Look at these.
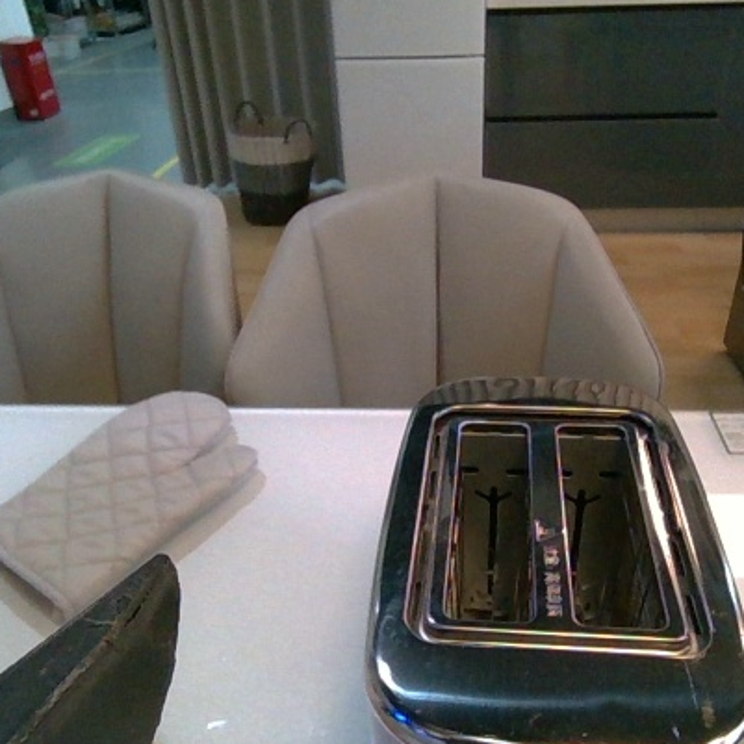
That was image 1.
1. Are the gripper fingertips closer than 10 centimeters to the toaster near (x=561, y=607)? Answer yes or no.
no
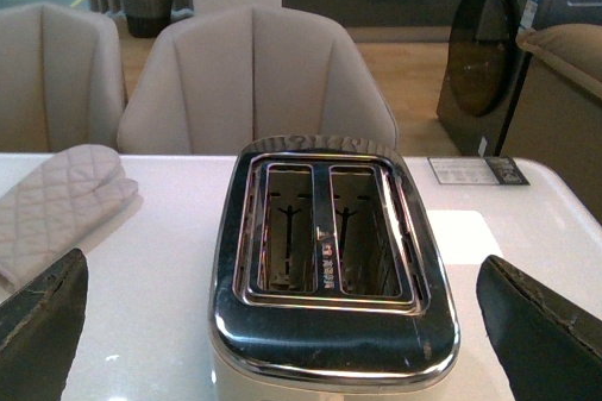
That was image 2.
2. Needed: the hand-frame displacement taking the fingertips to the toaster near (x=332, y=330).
right 4.3 centimeters, down 14.9 centimeters and forward 11.1 centimeters
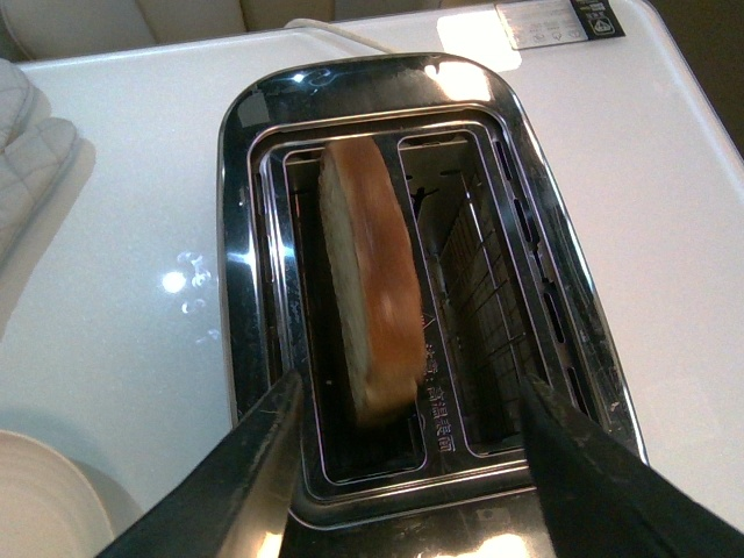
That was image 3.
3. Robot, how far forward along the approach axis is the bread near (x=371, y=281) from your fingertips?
6.0 centimeters
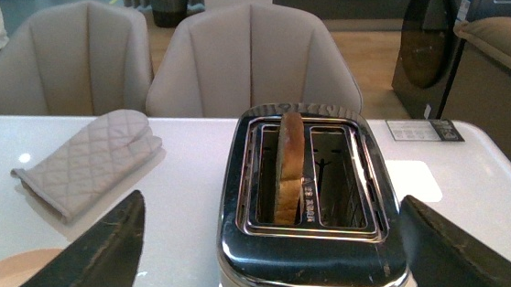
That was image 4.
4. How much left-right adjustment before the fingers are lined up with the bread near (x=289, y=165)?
right 3.3 centimeters
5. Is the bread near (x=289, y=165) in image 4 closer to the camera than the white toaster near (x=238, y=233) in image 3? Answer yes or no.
no
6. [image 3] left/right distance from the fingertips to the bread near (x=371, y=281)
left 0.8 centimeters
